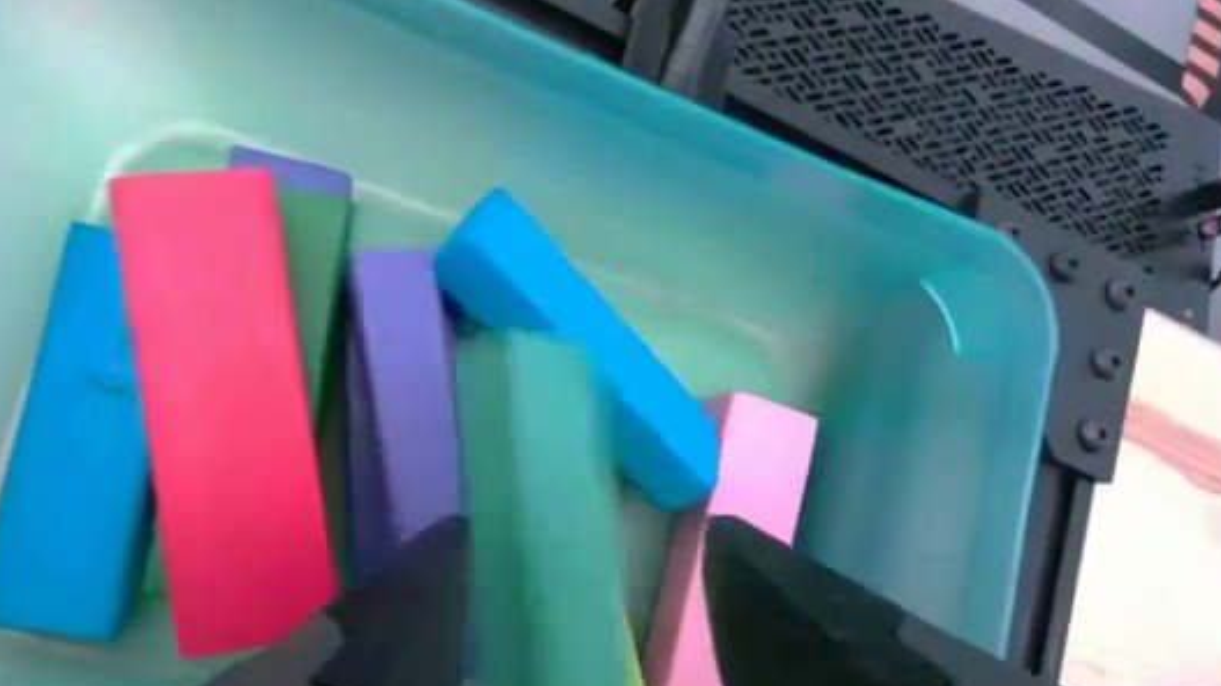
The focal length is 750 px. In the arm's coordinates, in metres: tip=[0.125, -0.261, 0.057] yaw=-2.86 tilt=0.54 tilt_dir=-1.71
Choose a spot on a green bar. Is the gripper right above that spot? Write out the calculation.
Green bar: pixel (559, 550)
Going straight down, the gripper lands at: (546, 537)
Error right in the image ≈ 0.003 m
Error up in the image ≈ -0.002 m
Image right, in the arm's axes = (cos(yaw), sin(yaw)) = (cos(-2.86), sin(-2.86)) = (-0.961, -0.278)
Image up, in the arm's axes = (-sin(yaw), cos(yaw)) = (0.278, -0.961)
Move = error right × image right + error up × image up = 0.003 × (-0.961, -0.278) + (-0.002) × (0.278, -0.961) = (-0.003, 0.001) m
Target = tip + move = (0.125, -0.261) + (-0.003, 0.001) = (0.122, -0.260) m
Length of the move = √((-0.003)² + 0.001²) = 0.003 m
Lined up (within 0.02 m)? 0.003 < 0.02, so yes
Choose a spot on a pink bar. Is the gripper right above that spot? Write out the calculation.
Pink bar: pixel (765, 469)
Going straight down, the gripper lands at: (546, 537)
Error right in the image ≈ 0.061 m
Error up in the image ≈ 0.014 m
Image right, in the arm's axes = (cos(yaw), sin(yaw)) = (cos(-2.86), sin(-2.86)) = (-0.961, -0.278)
Image up, in the arm's axes = (-sin(yaw), cos(yaw)) = (0.278, -0.961)
Move = error right × image right + error up × image up = 0.061 × (-0.961, -0.278) + 0.014 × (0.278, -0.961) = (-0.055, -0.030) m
Target = tip + move = (0.125, -0.261) + (-0.055, -0.030) = (0.070, -0.291) m
Length of the move = √((-0.055)² + (-0.030)²) = 0.063 m
Lined up (within 0.02 m)? 0.063 ≥ 0.02, so no
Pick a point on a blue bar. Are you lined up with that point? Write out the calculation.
Blue bar: pixel (63, 466)
Going straight down, the gripper lands at: (546, 537)
Error right in the image ≈ -0.084 m
Error up in the image ≈ 0.013 m
Image right, in the arm's axes = (cos(yaw), sin(yaw)) = (cos(-2.86), sin(-2.86)) = (-0.961, -0.278)
Image up, in the arm's axes = (-sin(yaw), cos(yaw)) = (0.278, -0.961)
Move = error right × image right + error up × image up = -0.084 × (-0.961, -0.278) + 0.013 × (0.278, -0.961) = (0.084, 0.011) m
Target = tip + move = (0.125, -0.261) + (0.084, 0.011) = (0.209, -0.250) m
Length of the move = √(0.084² + 0.011²) = 0.085 m
Lined up (within 0.02 m)? 0.085 ≥ 0.02, so no
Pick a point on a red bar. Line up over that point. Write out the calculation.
Red bar: pixel (223, 399)
Going straight down, the gripper lands at: (546, 537)
Error right in the image ≈ -0.053 m
Error up in the image ≈ 0.022 m
Image right, in the arm's axes = (cos(yaw), sin(yaw)) = (cos(-2.86), sin(-2.86)) = (-0.961, -0.278)
Image up, in the arm's axes = (-sin(yaw), cos(yaw)) = (0.278, -0.961)
Move = error right × image right + error up × image up = -0.053 × (-0.961, -0.278) + 0.022 × (0.278, -0.961) = (0.057, -0.006) m
Target = tip + move = (0.125, -0.261) + (0.057, -0.006) = (0.182, -0.267) m
Length of the move = √(0.057² + (-0.006)²) = 0.057 m
Lined up already (within 0.02 m)? 0.057 ≥ 0.02, so no
